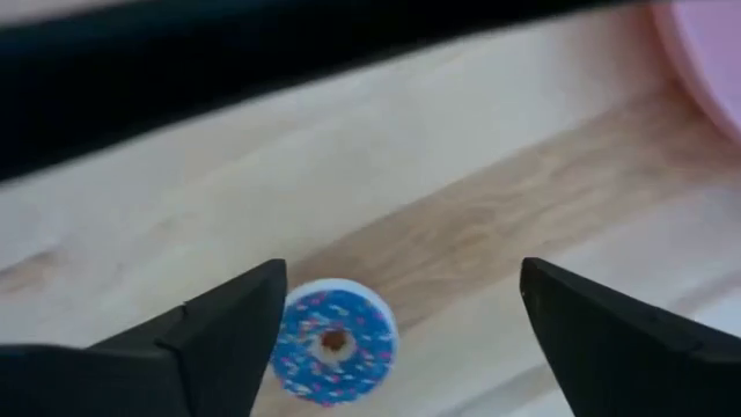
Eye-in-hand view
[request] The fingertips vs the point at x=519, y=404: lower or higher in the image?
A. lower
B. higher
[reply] B
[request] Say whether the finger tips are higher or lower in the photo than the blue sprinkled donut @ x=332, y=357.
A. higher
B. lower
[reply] A
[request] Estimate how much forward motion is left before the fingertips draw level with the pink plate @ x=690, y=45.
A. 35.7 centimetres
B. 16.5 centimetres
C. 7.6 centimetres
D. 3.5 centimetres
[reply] D
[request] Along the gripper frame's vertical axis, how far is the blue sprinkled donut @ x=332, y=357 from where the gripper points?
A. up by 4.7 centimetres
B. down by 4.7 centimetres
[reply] B
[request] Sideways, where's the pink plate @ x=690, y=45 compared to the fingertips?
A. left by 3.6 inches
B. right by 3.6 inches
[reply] B
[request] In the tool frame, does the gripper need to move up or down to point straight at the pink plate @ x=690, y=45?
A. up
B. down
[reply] A
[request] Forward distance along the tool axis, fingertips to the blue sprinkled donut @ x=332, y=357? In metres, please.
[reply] 0.020 metres
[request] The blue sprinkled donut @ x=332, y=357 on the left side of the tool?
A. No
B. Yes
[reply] B
